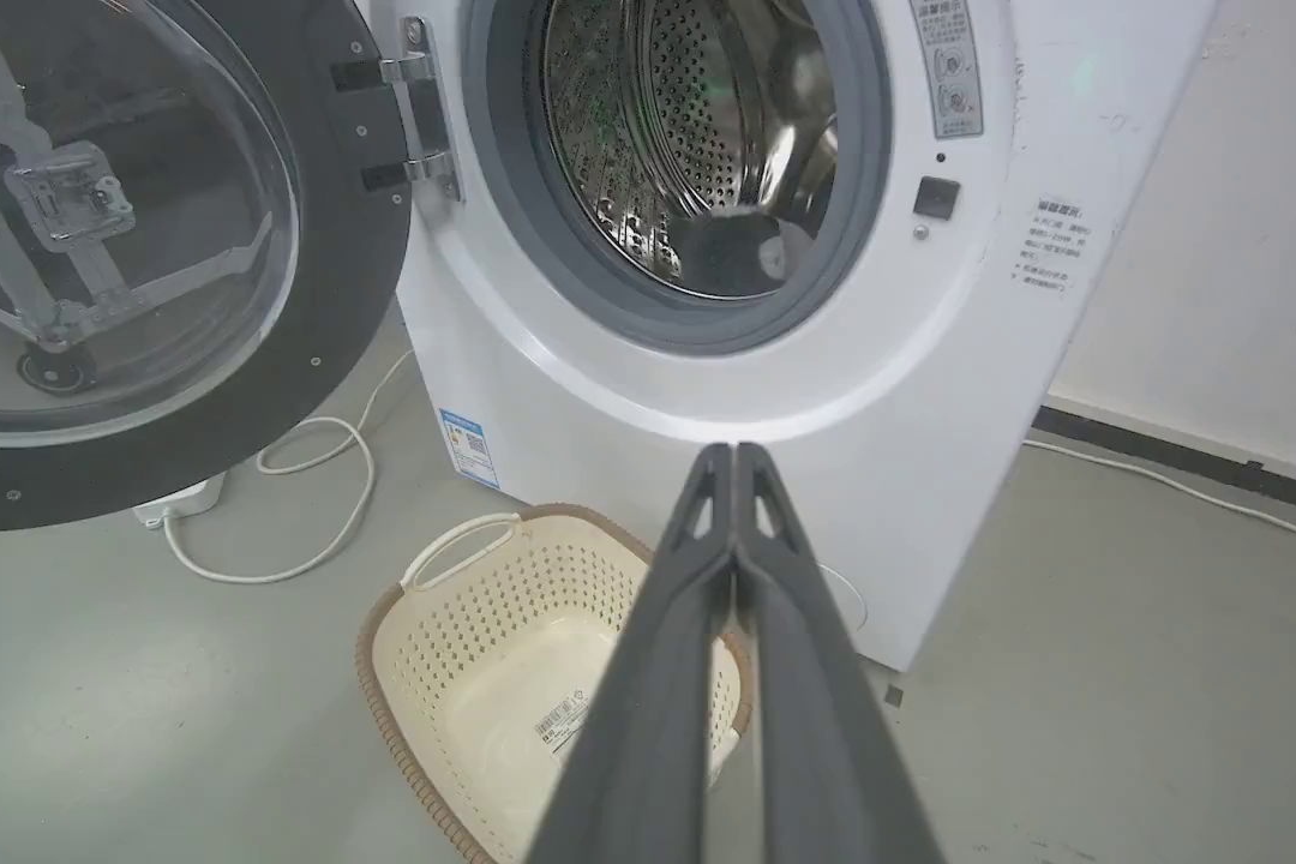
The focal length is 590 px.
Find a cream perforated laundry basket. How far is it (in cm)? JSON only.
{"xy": [490, 634], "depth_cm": 60.3}
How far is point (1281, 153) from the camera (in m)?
0.642
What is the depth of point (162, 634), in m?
0.626
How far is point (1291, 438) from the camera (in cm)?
78.5
